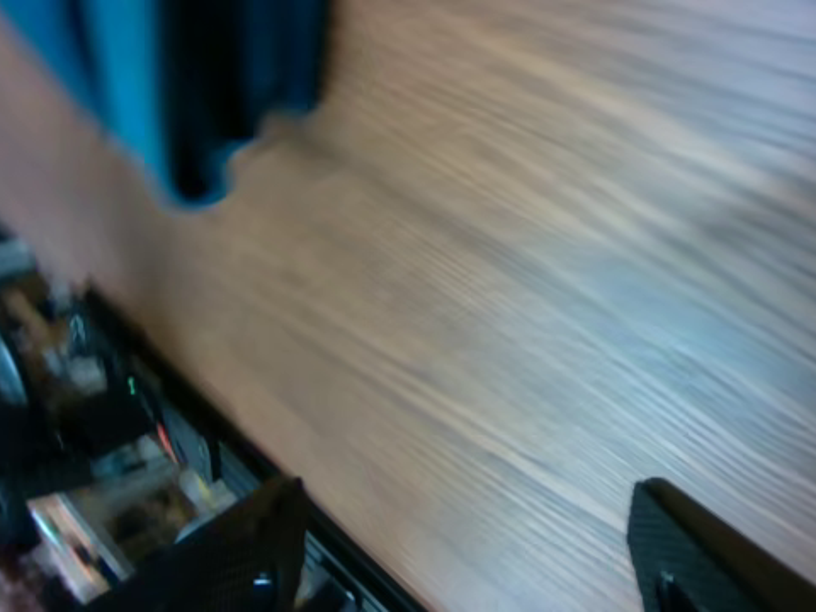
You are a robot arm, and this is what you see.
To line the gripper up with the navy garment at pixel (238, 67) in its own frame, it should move 9.1 cm to the left and 6.6 cm up.
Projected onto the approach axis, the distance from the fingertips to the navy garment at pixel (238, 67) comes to 16.4 cm.
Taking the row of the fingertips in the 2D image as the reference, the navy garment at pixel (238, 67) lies above it.
